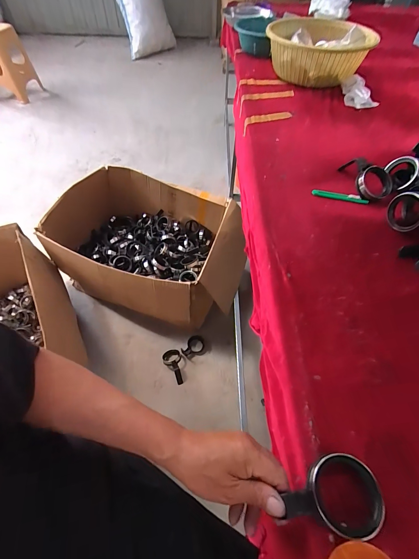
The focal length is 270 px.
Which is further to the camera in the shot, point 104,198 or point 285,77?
point 104,198

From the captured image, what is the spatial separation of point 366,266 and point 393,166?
28.1 centimetres

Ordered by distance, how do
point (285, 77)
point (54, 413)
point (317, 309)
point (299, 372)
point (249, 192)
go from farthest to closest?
point (285, 77) > point (249, 192) > point (317, 309) > point (299, 372) > point (54, 413)

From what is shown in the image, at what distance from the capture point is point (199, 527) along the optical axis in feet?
1.269

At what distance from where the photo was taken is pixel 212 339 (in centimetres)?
113.1

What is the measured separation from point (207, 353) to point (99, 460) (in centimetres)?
72.7

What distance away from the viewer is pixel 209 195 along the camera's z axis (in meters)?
1.183

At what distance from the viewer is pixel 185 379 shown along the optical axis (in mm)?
1045

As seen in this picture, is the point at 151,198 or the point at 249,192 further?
the point at 151,198

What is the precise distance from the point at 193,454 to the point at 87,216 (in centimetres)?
126.7

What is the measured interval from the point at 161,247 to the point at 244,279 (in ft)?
1.437

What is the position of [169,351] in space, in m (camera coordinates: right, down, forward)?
(-0.160, 0.287, 1.080)

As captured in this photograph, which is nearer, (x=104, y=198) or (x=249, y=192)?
(x=249, y=192)

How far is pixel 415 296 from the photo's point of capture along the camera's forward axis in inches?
17.80

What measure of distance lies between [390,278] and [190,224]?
37.92 inches

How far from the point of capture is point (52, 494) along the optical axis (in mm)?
347

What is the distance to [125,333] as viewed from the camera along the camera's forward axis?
1126 mm

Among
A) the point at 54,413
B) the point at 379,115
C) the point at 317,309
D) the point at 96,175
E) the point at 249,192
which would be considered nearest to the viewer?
the point at 54,413

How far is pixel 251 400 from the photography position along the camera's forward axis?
996mm

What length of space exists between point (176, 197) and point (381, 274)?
95.5 centimetres

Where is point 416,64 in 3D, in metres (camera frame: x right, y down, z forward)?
(0.823, -0.854, 1.083)

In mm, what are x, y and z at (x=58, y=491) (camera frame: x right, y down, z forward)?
(-195, 273, 351)

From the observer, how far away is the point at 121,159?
1823mm
